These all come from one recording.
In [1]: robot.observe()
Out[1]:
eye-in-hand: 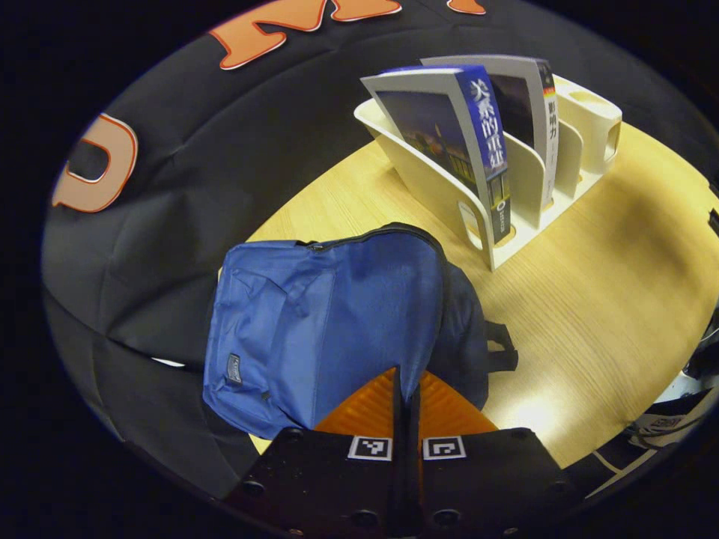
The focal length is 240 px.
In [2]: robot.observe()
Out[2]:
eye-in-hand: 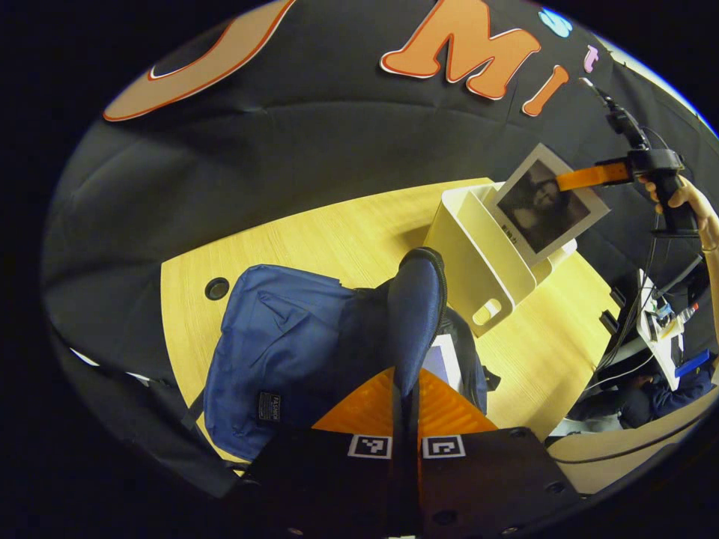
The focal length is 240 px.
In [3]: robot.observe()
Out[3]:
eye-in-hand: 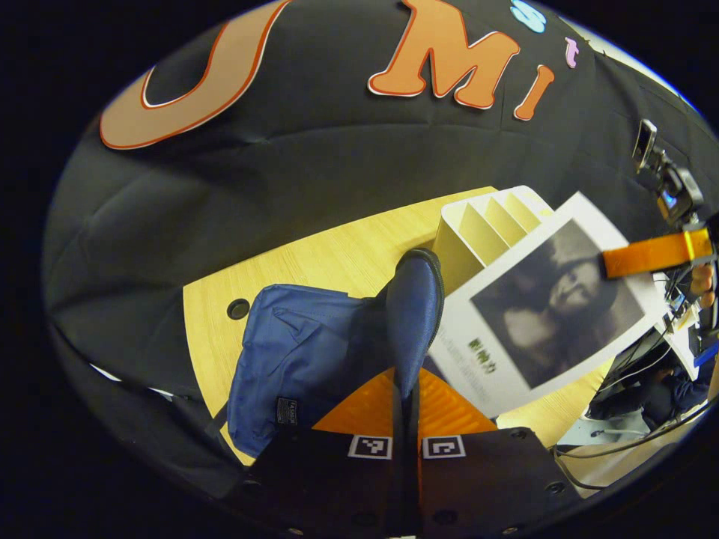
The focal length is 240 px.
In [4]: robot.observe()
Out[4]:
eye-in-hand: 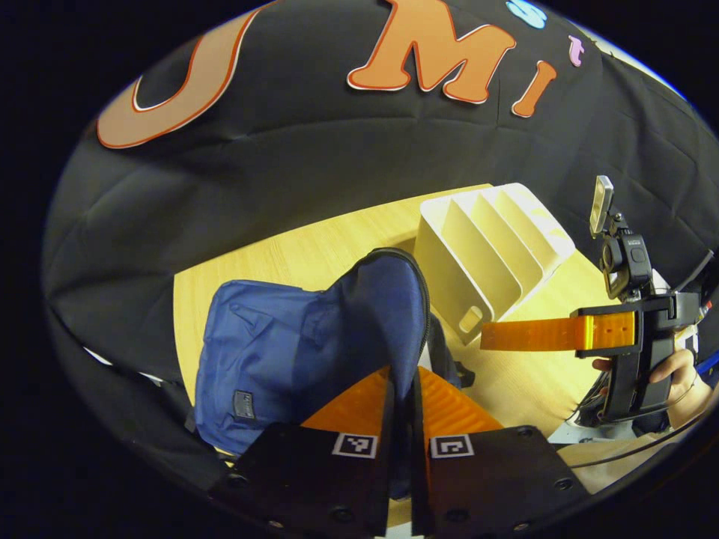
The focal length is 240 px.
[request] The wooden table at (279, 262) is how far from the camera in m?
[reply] 0.564
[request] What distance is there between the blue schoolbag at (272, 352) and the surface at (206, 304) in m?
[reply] 0.290
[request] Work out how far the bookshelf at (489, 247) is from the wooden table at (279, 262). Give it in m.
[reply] 0.464
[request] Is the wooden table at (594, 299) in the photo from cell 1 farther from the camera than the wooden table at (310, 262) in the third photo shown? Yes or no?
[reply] no
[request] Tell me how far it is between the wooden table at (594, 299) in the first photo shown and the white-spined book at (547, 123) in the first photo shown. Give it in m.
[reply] 0.231
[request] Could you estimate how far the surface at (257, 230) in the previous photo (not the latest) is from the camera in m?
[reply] 0.500
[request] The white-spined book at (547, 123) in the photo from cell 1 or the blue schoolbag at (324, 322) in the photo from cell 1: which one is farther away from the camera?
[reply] blue schoolbag
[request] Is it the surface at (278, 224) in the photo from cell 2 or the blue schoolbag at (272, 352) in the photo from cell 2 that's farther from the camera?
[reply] surface at (278, 224) in the photo from cell 2
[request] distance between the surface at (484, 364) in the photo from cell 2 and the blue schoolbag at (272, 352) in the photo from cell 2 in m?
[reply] 0.364
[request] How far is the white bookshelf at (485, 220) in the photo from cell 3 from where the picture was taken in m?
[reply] 0.407
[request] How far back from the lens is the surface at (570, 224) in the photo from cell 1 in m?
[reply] 0.227
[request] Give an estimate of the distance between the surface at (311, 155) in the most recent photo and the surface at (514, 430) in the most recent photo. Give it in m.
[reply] 0.506
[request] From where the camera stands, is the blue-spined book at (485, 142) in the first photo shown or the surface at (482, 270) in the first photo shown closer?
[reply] blue-spined book at (485, 142) in the first photo shown
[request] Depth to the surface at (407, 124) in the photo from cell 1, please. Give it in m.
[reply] 0.222
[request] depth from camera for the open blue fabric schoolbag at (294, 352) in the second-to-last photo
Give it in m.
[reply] 0.321
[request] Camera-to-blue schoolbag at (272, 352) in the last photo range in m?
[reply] 0.313
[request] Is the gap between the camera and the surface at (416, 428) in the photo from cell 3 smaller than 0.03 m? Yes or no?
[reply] no
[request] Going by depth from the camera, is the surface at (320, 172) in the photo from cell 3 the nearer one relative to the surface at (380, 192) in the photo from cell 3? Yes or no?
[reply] yes
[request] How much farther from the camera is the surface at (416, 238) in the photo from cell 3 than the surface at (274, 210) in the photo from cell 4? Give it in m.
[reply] 0.107
